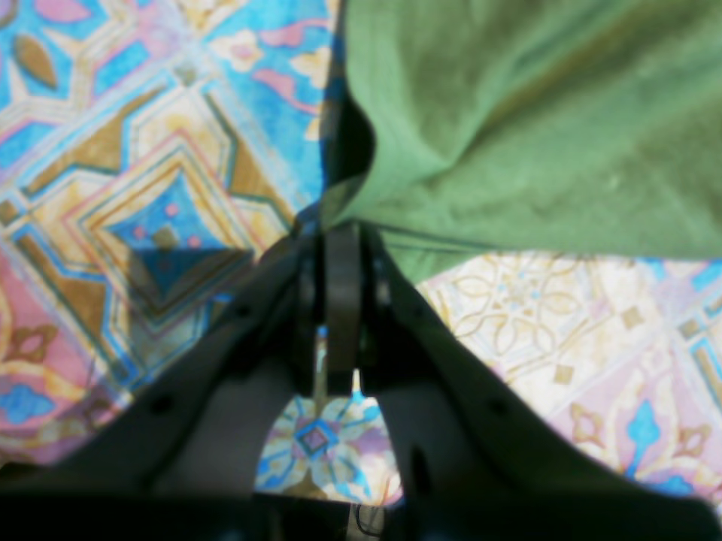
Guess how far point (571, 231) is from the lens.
Around 0.15 m.

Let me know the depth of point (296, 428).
Around 0.15 m.

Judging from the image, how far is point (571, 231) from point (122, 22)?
Around 0.17 m.

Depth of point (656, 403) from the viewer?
Around 0.16 m.

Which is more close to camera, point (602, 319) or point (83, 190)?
Point (83, 190).

